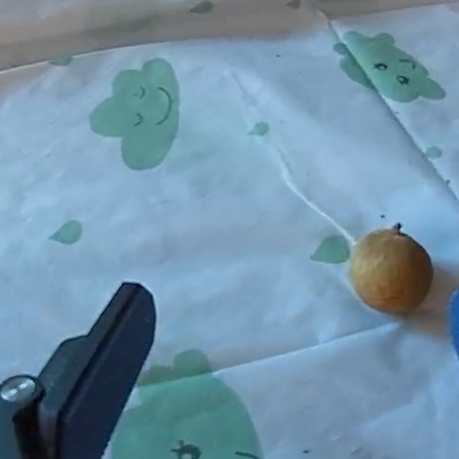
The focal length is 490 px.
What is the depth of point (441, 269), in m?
0.16
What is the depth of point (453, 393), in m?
0.13
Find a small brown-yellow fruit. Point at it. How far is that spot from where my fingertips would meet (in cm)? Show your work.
Where the fingertips would meet: pixel (301, 290), depth ≈ 13.1 cm
Small brown-yellow fruit: pixel (390, 269), depth ≈ 14.4 cm
Ahead = object depth - fingertip depth = 14.4 - 13.1 = 1.3 cm
Right of the fingertips ≈ 2.7 cm
Down from the fingertips ≈ -0.2 cm
Total distance = sqrt(ahead^2 + right^2 + down^2) = sqrt(1.3^2 + 2.7^2 + (-0.2)^2) = 3.0 cm
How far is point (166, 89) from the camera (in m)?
0.23
